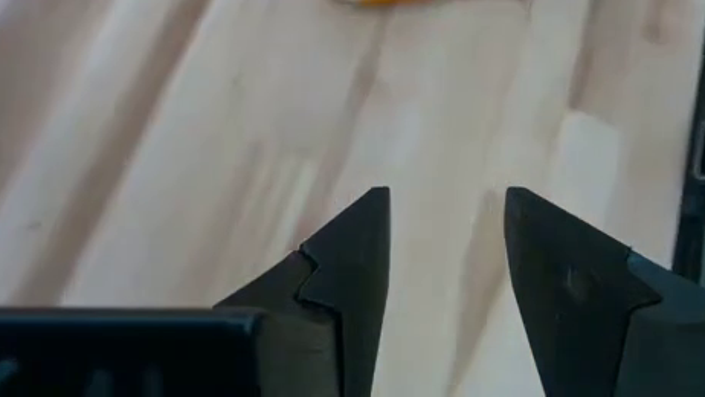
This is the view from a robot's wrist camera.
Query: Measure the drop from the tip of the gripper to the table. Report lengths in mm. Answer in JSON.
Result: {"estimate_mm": 167}
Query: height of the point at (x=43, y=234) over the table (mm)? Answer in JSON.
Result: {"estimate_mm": 0}
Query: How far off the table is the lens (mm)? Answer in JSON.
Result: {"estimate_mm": 272}
